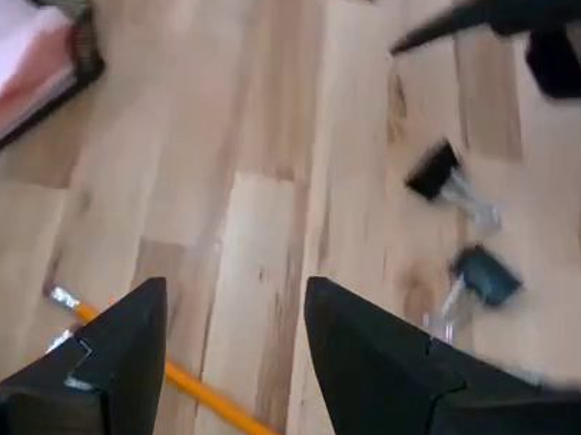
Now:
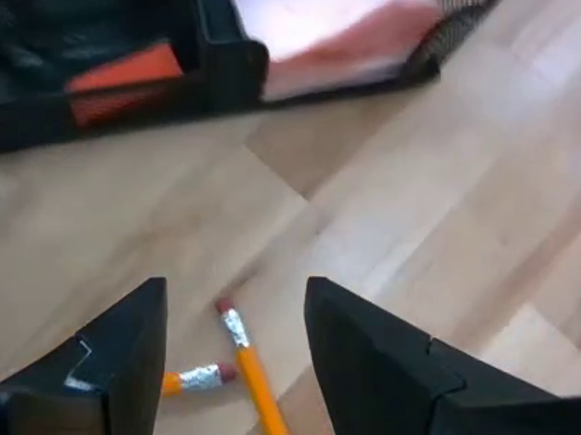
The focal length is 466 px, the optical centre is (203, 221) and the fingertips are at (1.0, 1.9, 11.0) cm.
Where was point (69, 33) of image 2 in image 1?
out of view
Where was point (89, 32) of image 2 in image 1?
out of view
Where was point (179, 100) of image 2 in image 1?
out of view
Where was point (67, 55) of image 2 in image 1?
out of view
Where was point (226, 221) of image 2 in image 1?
[21, 233]
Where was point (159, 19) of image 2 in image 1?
out of view
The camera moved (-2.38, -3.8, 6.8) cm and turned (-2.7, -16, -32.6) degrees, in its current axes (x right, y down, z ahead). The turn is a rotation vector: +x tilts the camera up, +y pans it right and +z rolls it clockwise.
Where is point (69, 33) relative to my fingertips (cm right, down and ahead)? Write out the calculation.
In image 1: out of view, so can't triangulate
Depth by eye: about 19.8 cm
Right of the camera = (x - centre x) * depth / focal length = (69 - 203) * 19.8 / 466 = -5.7 cm
Down from the camera = (y - centre y) * depth / focal length = (33 - 221) * 19.8 / 466 = -8.0 cm
From the fingertips = (right, down, depth) - fingertips = (-5.7, -8.0, 19.8) - (1.0, 1.9, 11.0) = (-6.7, -9.9, 8.8) cm
Between the fingers? no
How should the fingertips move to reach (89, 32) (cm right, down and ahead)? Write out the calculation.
In image 1: out of view, so can't triangulate
Depth by eye: about 19.6 cm
Right of the camera = (x - centre x) * depth / focal length = (89 - 203) * 19.6 / 466 = -4.8 cm
Down from the camera = (y - centre y) * depth / focal length = (32 - 221) * 19.6 / 466 = -7.9 cm
From the fingertips = (right, down, depth) - fingertips = (-4.8, -7.9, 19.6) - (1.0, 1.9, 11.0) = (-5.8, -9.8, 8.6) cm
Between the fingers? no
